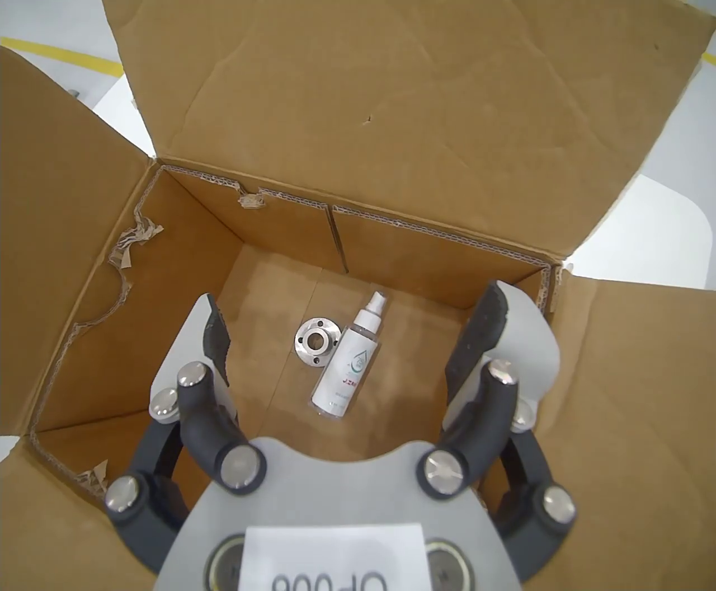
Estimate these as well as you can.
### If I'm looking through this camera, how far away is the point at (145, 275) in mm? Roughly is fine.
Around 233 mm

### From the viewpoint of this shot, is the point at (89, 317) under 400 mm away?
Yes

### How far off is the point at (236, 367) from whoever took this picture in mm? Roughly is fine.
Around 316 mm

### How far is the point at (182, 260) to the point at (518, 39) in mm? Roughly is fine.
Around 298 mm

